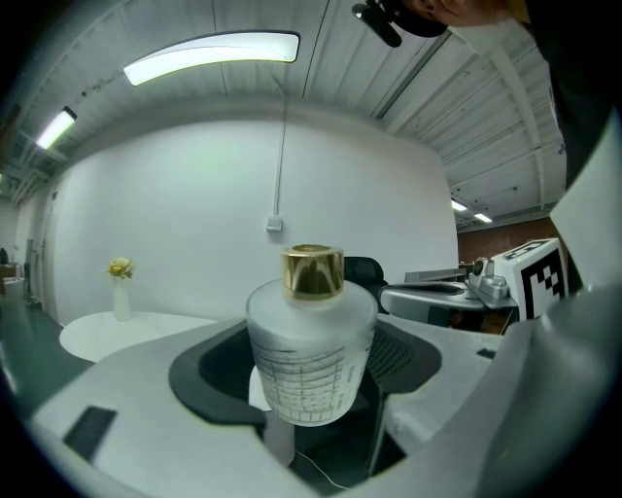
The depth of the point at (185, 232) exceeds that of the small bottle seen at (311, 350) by 55 centimeters.
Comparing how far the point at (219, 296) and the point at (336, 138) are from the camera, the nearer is the point at (219, 296).
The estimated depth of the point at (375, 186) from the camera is 88 centimeters.
